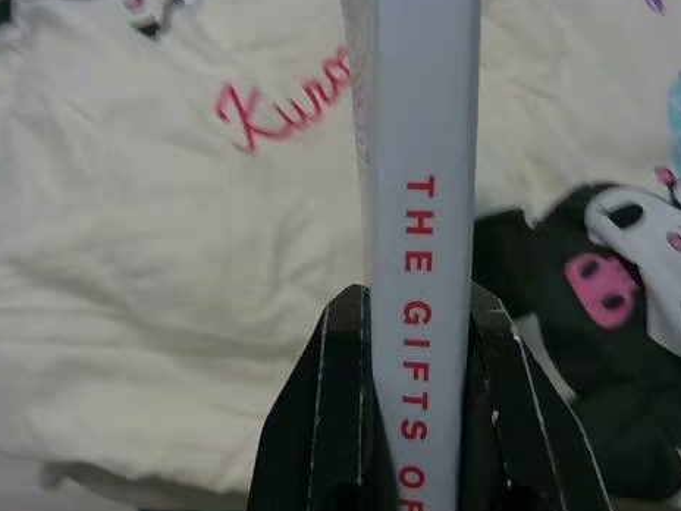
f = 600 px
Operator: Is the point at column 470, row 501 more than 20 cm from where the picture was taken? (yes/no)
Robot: No
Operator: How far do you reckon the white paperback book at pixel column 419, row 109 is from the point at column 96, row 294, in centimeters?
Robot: 30.0 cm
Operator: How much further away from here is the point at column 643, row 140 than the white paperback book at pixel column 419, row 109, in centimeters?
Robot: 27.3 cm
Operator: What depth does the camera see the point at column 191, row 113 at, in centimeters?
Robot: 35.7 cm
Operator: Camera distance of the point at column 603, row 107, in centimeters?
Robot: 35.5 cm
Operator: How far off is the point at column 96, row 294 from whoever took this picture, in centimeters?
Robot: 33.3 cm
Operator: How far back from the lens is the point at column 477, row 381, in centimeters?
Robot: 7.7 cm
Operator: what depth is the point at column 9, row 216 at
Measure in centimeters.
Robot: 35.5 cm
